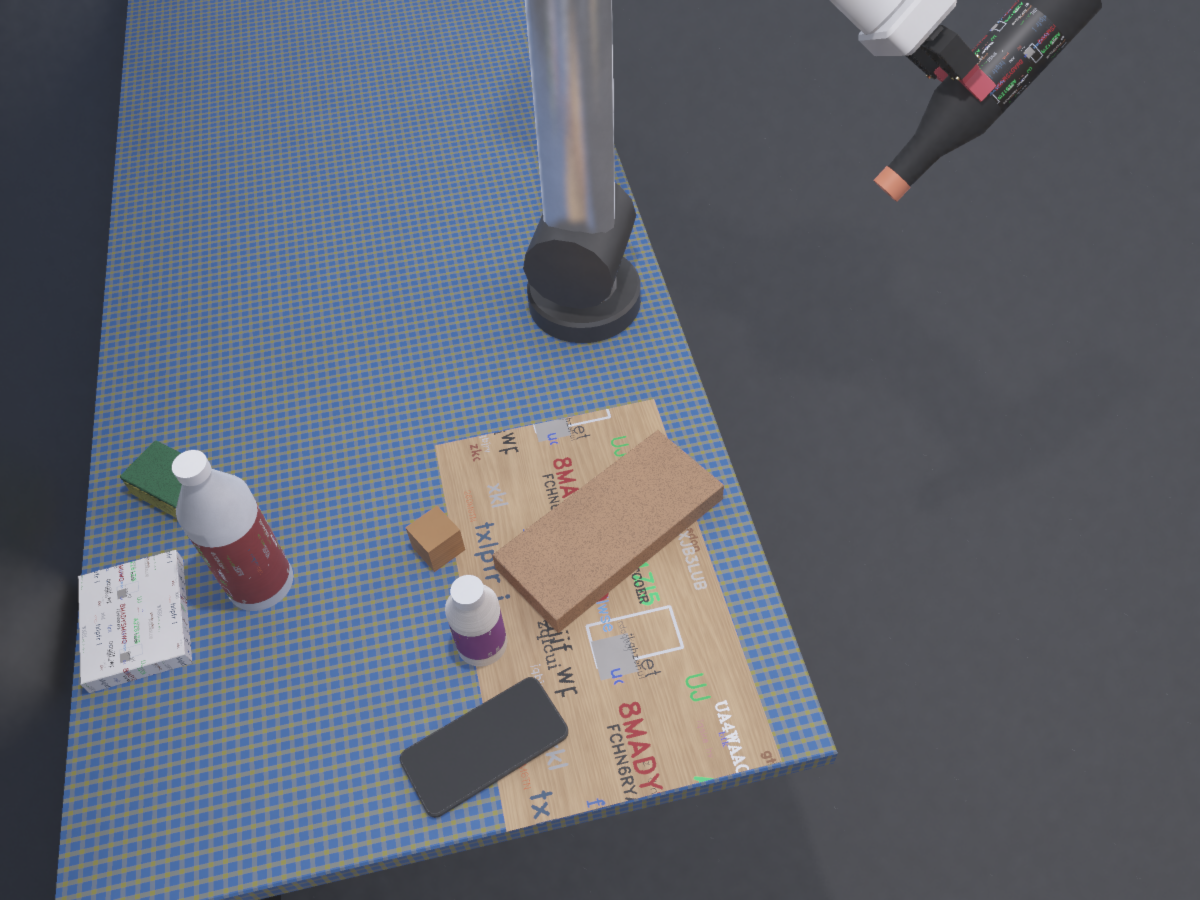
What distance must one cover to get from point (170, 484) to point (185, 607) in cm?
14.2

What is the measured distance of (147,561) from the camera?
3.576 ft

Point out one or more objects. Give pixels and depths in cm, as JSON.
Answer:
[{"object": "bottle", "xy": [1010, 73], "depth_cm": 92.4}, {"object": "phone", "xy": [483, 746], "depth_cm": 97.5}]

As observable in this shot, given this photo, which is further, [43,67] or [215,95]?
[215,95]

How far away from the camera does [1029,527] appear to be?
1948 millimetres

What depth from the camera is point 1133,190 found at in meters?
2.480

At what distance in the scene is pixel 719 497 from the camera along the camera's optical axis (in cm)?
112.6

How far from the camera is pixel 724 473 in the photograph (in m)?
1.157

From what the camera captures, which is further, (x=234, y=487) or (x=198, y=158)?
(x=198, y=158)

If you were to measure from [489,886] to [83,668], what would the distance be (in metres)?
0.813

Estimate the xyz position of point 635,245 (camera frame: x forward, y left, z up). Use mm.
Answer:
(1375, -46, 267)

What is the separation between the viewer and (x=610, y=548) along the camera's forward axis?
107.2 centimetres

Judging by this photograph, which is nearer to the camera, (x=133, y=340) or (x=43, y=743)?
(x=43, y=743)

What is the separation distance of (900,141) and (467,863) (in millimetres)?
1964

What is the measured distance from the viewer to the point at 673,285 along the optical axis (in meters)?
2.348

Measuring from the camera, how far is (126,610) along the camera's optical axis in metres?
1.057

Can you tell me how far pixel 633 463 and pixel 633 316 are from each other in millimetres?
233

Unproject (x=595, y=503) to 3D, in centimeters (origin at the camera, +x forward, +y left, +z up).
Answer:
(110.5, 0.5, -5.6)
